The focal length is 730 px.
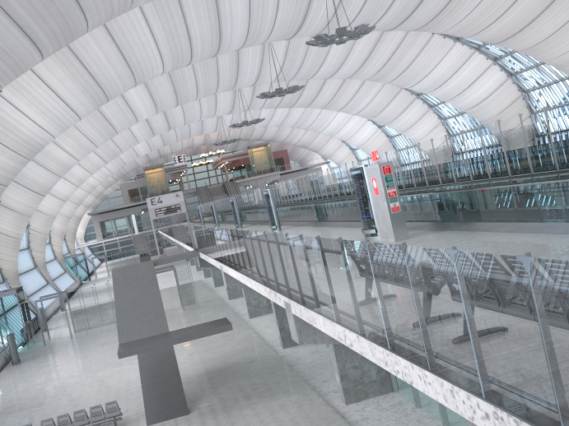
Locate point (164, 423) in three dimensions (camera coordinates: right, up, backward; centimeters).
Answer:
(-395, -694, -2425)

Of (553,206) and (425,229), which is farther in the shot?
(425,229)

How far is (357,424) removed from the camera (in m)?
20.3

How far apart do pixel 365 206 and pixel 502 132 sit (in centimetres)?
386

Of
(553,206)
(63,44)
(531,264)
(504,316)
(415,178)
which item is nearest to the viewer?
(531,264)

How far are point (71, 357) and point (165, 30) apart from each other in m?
19.5

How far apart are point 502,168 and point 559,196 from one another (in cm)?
481

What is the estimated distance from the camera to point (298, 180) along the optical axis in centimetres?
3767

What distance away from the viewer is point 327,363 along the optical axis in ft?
91.0

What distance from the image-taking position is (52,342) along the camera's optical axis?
49.4 meters

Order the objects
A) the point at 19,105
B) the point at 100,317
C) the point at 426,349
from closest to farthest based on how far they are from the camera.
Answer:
the point at 426,349
the point at 19,105
the point at 100,317

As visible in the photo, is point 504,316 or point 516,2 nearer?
point 504,316

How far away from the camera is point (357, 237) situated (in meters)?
20.0

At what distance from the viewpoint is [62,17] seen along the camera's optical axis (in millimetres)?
26732

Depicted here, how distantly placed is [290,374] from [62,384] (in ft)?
43.4

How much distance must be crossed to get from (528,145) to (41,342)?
4071 cm

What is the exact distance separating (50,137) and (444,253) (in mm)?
43658

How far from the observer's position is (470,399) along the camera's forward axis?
17.4ft

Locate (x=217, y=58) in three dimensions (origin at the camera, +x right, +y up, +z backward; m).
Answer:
(-5.52, 12.79, -60.16)

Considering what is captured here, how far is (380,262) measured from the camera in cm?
658

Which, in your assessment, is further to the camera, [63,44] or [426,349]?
[63,44]

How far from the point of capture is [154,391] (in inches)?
1034

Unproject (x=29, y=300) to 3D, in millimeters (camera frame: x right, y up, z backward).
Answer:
(-17721, -6078, -51046)
